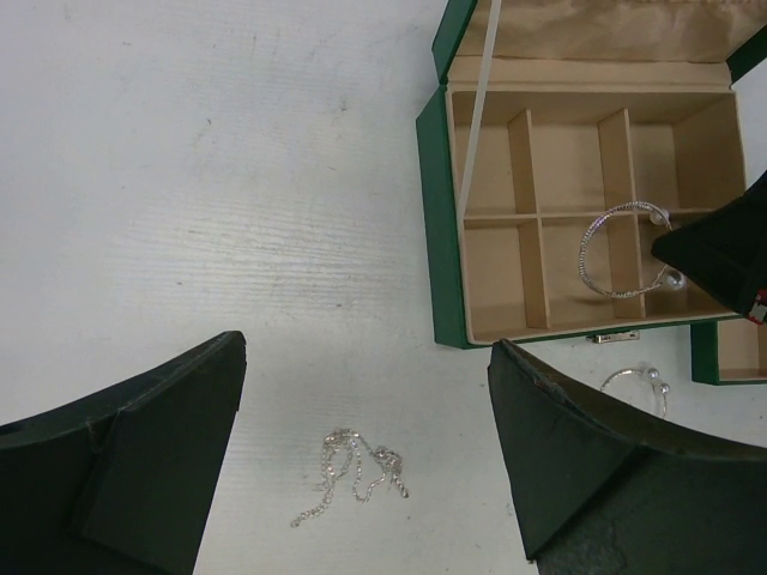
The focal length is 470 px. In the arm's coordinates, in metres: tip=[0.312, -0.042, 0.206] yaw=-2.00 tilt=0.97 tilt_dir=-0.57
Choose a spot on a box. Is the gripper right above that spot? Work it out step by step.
Box: pixel (611, 107)
Going straight down, the gripper lands at: (322, 335)
Gap right in the picture ≈ 0.207 m
Gap up in the picture ≈ 0.172 m
Picture right, in the arm's axes = (cos(yaw), sin(yaw)) = (cos(-2.00), sin(-2.00)) = (-0.416, -0.909)
Picture up, in the arm's axes = (-sin(yaw), cos(yaw)) = (0.909, -0.416)
Move = gap right * picture right + gap up * picture up = 0.207 * (-0.416, -0.909) + 0.172 * (0.909, -0.416) = (0.070, -0.260) m
New position = tip + move = (0.312, -0.042) + (0.070, -0.260) = (0.382, -0.302) m
Length of the move = sqrt(0.070^2 + (-0.260)^2) = 0.269 m
Lined up (within 0.02 m)? 0.269 >= 0.02, so no
